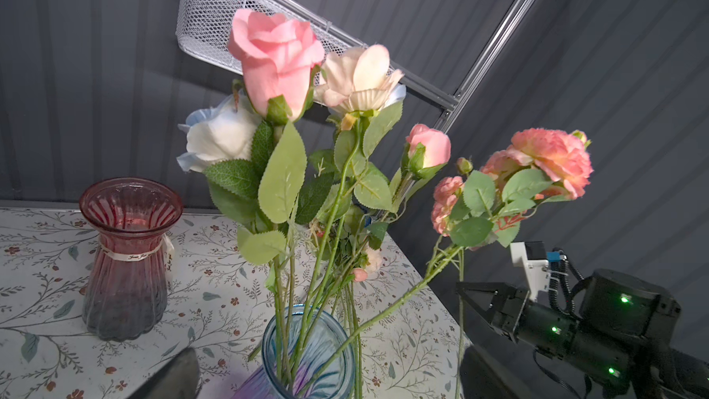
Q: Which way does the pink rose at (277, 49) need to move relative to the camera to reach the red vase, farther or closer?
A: farther
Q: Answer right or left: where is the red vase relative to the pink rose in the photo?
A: left
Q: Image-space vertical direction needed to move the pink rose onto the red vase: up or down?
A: down
